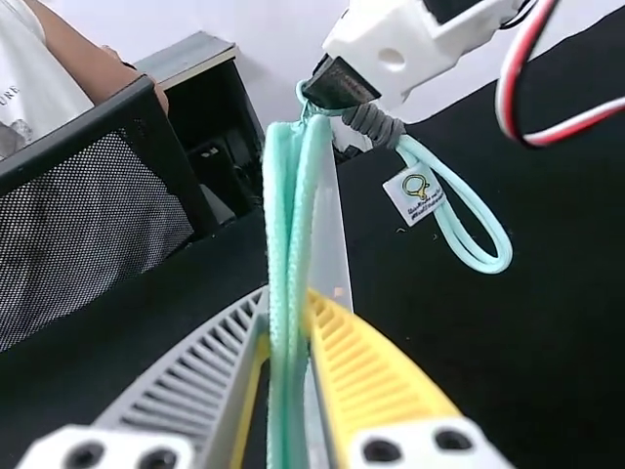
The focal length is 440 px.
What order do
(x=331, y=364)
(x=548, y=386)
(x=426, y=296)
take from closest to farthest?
(x=331, y=364) < (x=548, y=386) < (x=426, y=296)

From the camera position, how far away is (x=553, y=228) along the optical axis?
1.219ft

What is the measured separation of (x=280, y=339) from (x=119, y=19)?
1.652 meters

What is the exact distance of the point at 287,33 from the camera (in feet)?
4.624

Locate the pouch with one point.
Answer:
[294, 245]

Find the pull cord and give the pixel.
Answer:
(466, 237)

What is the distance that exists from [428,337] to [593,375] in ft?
0.361

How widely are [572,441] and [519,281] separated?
0.127 metres

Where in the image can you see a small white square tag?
(415,195)

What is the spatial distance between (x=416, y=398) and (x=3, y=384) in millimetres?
502

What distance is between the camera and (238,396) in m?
0.097

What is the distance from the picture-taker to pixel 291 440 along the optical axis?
0.415ft

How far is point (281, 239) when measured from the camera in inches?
4.97

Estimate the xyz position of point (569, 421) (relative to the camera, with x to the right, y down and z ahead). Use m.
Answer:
(0.147, 0.108, 0.252)

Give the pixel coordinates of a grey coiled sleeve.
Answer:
[376,121]

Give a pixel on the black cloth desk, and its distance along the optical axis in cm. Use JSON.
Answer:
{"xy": [547, 342], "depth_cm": 29.6}

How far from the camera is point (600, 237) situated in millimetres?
342

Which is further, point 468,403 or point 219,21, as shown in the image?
point 219,21

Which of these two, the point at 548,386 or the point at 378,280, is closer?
the point at 548,386

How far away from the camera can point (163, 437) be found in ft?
0.244

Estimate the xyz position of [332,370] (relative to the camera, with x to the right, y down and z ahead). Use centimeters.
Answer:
(0.5, 3.1, 10.0)

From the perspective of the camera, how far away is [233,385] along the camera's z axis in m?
0.094
